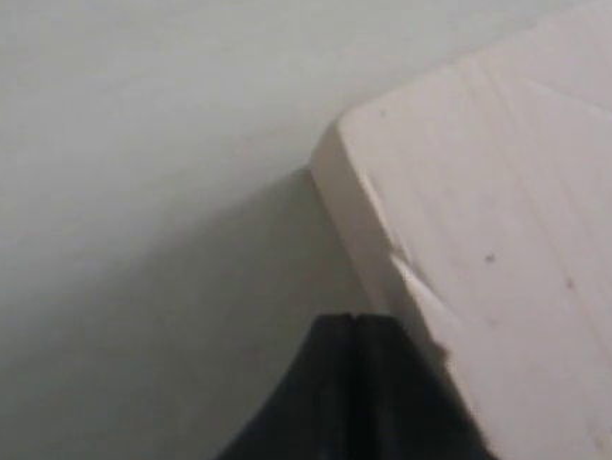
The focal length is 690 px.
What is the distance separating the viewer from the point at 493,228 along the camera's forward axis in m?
0.087

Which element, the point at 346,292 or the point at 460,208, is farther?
the point at 346,292

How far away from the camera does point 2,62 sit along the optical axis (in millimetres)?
160

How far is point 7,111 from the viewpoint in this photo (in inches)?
6.33

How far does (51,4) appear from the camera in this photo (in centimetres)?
16.1

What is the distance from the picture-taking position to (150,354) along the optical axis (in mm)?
163

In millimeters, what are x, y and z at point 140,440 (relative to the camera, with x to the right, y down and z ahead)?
(-37, 47, 163)

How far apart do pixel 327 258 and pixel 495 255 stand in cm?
7.9

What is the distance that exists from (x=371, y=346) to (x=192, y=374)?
7.1cm

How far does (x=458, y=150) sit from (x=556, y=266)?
19 mm

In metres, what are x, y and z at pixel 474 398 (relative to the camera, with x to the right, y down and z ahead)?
(0.021, 0.021, 0.087)

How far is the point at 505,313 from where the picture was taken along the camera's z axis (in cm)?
8.7

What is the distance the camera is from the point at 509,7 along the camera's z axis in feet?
0.540

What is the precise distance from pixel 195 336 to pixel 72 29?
7.5cm

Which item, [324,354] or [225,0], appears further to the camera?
[225,0]

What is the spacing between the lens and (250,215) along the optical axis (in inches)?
6.42

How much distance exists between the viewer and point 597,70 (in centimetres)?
8.7

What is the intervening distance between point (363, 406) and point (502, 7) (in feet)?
0.364

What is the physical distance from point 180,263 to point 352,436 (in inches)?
2.86

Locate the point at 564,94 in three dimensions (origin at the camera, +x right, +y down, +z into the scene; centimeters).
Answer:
(3.3, -1.7, 8.7)

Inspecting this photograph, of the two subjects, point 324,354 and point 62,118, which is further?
point 62,118
